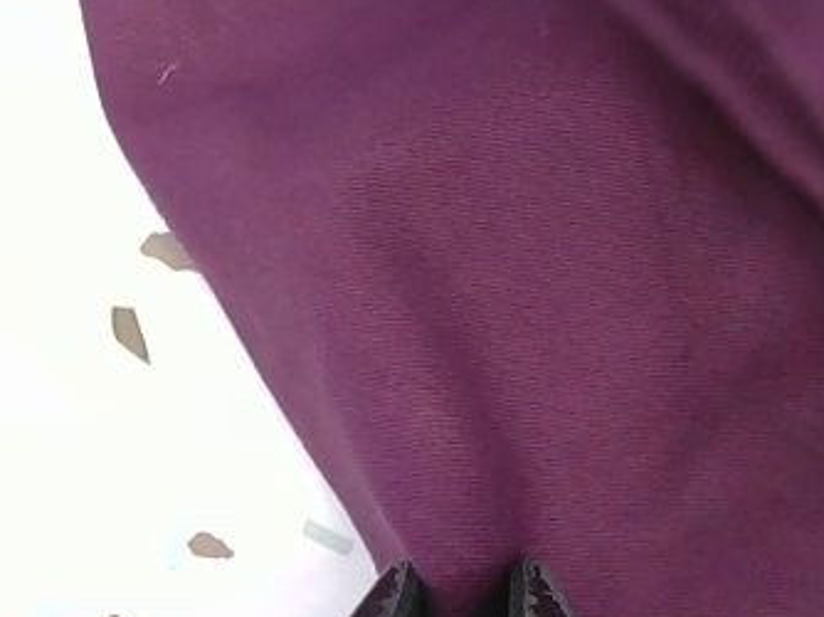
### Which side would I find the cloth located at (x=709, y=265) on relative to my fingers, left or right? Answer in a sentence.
The lateral correction needed for the cloth located at (x=709, y=265) is to the right.

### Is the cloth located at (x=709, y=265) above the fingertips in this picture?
Yes.

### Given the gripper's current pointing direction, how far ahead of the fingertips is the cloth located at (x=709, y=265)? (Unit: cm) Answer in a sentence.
Along the tool axis, the cloth located at (x=709, y=265) sits beyond the tool tip by 5.6 cm.

